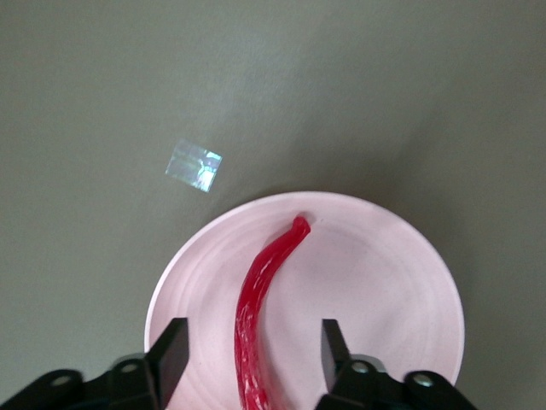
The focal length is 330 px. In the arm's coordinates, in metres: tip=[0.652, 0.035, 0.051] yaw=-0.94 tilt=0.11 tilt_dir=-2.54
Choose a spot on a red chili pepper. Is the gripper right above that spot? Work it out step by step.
Red chili pepper: pixel (246, 320)
Where the gripper would land: (259, 296)
Offset right in the picture ≈ -0.008 m
Offset up in the picture ≈ -0.014 m
Picture right, in the arm's axes = (cos(yaw), sin(yaw)) = (cos(-0.94), sin(-0.94)) = (0.590, -0.808)
Picture up, in the arm's axes = (-sin(yaw), cos(yaw)) = (0.808, 0.590)
Move = offset right · picture right + offset up · picture up = -0.008 · (0.590, -0.808) + (-0.014) · (0.808, 0.590) = (-0.016, -0.002) m
Goal = tip + move = (0.652, 0.035) + (-0.016, -0.002) = (0.636, 0.033) m
Length of the move = √((-0.016)² + (-0.002)²) = 0.016 m
Lined up (within 0.02 m)? 0.016 < 0.02, so yes
